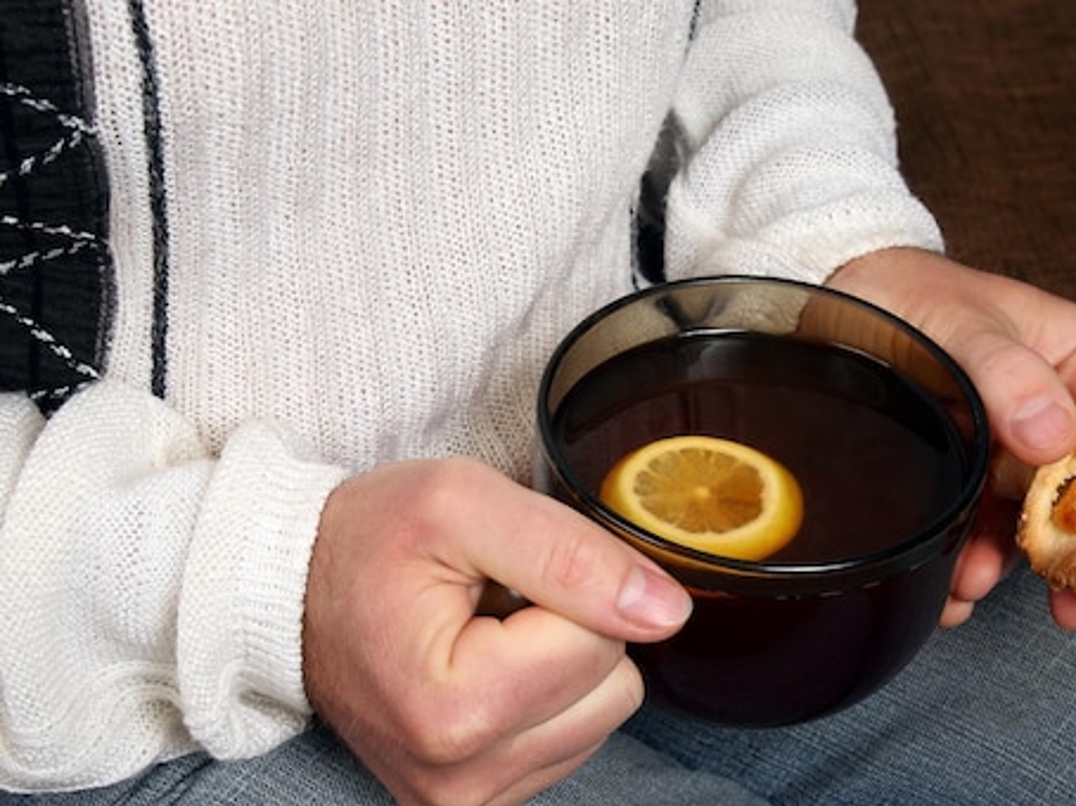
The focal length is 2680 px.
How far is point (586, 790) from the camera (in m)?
0.831
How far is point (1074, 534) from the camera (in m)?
0.764
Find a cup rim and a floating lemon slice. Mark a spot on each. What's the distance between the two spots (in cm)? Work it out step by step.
Cup rim: pixel (778, 570), depth ≈ 66.4 cm
Floating lemon slice: pixel (707, 496), depth ≈ 71.9 cm
Difference across the image ≈ 2.6 cm
Depth difference = 71.9 − 66.4 = 5.5 cm
Straight-line distance = √(difference across the image² + depth difference²) = √(2.6² + 5.5²) = 6.1 cm
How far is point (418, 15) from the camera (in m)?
0.766
